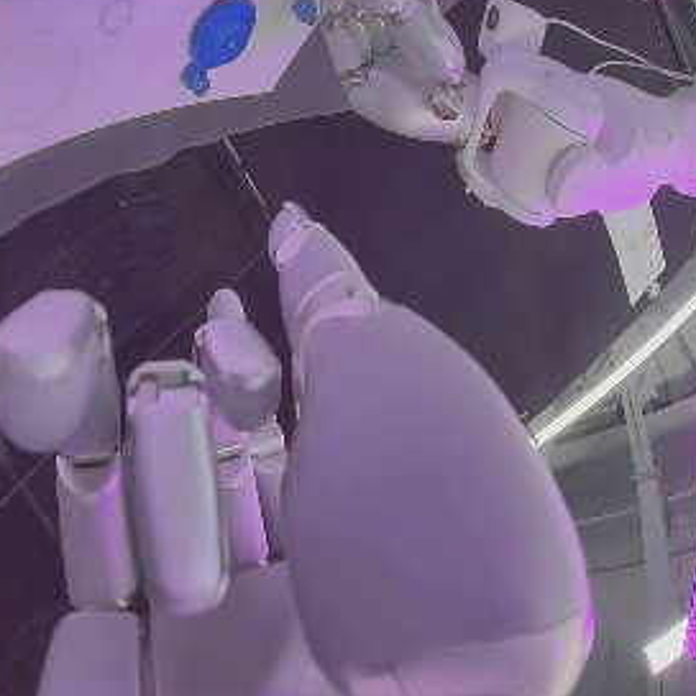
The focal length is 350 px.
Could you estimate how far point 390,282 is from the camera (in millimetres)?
1057

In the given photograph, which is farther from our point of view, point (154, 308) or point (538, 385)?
point (538, 385)

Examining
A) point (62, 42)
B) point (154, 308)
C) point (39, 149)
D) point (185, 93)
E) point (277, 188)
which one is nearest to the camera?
point (62, 42)

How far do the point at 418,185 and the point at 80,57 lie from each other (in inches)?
36.87

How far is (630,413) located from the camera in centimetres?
212.3

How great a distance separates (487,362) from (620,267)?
568 mm

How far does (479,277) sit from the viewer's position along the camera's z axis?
1.037 metres

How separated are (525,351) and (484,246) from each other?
1.067ft

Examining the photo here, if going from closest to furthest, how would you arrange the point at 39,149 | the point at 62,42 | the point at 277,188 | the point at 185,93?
the point at 62,42, the point at 39,149, the point at 185,93, the point at 277,188

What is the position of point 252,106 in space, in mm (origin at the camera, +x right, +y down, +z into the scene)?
(-122, -252, 394)

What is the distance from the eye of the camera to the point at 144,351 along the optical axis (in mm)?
705

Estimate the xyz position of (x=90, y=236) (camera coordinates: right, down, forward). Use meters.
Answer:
(-0.575, -0.203, 0.625)

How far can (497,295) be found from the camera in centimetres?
104.7

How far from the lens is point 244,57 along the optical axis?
295 mm

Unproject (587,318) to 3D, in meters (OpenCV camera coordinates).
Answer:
(0.835, -0.083, 1.038)

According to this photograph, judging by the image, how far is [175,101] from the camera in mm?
267

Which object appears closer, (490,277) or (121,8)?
(121,8)

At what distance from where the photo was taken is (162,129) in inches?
11.35

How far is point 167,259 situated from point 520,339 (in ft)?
3.532

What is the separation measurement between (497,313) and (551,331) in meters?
0.212

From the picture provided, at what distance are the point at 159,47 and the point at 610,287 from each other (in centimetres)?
133.0

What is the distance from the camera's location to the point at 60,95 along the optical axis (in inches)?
6.02

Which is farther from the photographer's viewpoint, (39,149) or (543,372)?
(543,372)
